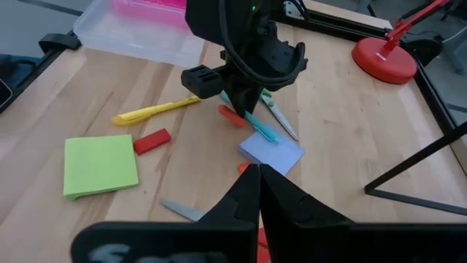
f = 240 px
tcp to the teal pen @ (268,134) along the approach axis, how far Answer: 24.4 centimetres
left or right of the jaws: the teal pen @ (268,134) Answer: Right
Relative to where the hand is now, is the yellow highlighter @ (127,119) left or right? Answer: Left
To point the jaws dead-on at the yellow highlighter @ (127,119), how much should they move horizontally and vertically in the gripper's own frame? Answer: 16.2 centimetres to the left, 4.3 centimetres down
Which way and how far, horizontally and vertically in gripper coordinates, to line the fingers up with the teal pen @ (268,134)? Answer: 4.1 centimetres to the right, 7.4 centimetres down
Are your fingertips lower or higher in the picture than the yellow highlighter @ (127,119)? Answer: Lower
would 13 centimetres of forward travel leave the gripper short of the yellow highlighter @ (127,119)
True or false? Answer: True
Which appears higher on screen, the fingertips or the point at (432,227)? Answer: The fingertips
